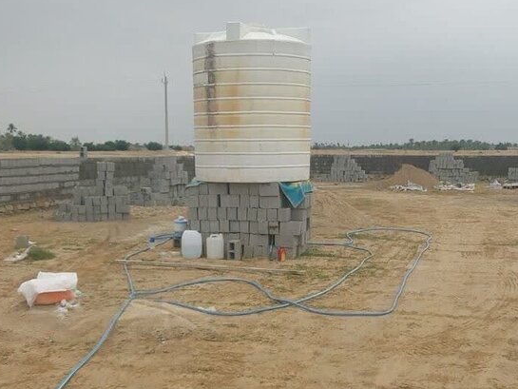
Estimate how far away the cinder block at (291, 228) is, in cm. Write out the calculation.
Endpoints: (279, 227), (301, 227)
True size ≈ 37.5 cm
Size in pixels = 301 - 279 = 22 px
Focal length ≈ 560 px
Depth = focal length * true size / size in pixels = 560 * 37.5 / 22 = 954.5 cm
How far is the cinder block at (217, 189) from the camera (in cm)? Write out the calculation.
Endpoints: (207, 188), (229, 188)
True size ≈ 37.1 cm
Size in pixels = 229 - 207 = 22 px
Depth = focal length * true size / size in pixels = 560 * 37.1 / 22 = 944.4 cm
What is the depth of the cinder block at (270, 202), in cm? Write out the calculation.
Endpoints: (259, 202), (281, 202)
True size ≈ 37.4 cm
Size in pixels = 281 - 259 = 22 px
Depth = focal length * true size / size in pixels = 560 * 37.4 / 22 = 952.0 cm
